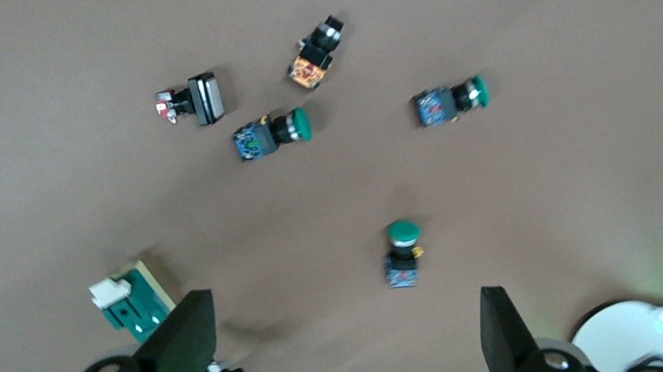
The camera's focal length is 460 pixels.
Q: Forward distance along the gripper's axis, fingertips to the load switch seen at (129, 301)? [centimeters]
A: About 31.4 centimeters, forward only.
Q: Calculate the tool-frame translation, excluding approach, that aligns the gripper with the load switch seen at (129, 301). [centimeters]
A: To line the gripper up with the load switch seen at (129, 301) in its own frame, it should move 25.8 centimeters to the left and 16.3 centimeters down.
